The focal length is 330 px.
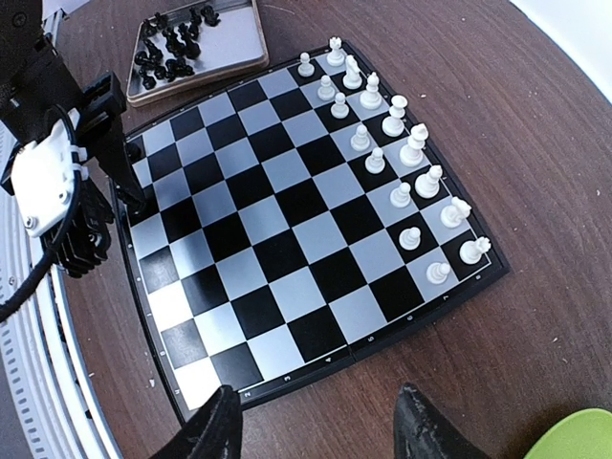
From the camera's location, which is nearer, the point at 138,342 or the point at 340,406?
the point at 340,406

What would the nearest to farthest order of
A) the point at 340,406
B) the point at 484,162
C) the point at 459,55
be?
the point at 340,406 → the point at 484,162 → the point at 459,55

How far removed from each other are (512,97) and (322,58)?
0.710 ft

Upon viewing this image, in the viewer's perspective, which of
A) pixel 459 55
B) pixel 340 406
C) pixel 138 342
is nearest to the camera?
pixel 340 406

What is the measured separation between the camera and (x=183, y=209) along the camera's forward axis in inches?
10.04

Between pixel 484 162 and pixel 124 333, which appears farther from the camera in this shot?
pixel 484 162

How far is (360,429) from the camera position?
209mm

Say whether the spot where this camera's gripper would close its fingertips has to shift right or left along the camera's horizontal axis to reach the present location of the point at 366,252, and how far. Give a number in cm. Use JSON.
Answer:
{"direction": "right", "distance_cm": 3.9}

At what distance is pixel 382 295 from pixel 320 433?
0.379 ft

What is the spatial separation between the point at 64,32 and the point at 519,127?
75.2 centimetres

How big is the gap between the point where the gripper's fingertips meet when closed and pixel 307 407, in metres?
0.148

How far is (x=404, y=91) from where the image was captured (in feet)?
0.994

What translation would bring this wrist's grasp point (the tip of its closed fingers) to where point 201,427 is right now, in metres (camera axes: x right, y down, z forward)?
(-0.029, -0.005, -0.026)

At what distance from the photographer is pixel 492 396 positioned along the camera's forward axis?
208 millimetres

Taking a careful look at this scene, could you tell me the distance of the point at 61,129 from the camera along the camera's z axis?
0.470 ft

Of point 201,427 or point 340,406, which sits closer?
point 201,427

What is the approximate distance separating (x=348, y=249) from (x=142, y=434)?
0.235m

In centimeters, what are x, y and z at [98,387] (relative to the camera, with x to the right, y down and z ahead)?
(-19.1, 14.5, 22.5)

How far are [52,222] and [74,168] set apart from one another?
29mm

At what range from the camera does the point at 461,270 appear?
0.744ft

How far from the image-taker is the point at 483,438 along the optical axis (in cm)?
19.7

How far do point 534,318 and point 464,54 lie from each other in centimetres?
30.1

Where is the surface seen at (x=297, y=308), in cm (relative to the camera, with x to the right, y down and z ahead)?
(-0.9, 5.7, 22.6)

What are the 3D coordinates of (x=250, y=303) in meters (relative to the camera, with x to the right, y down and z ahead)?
(-0.044, 0.055, 0.228)

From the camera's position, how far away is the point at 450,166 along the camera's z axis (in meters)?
0.273

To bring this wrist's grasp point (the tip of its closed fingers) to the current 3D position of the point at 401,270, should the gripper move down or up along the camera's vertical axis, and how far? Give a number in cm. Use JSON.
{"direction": "up", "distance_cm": 2.3}

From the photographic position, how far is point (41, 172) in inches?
5.16
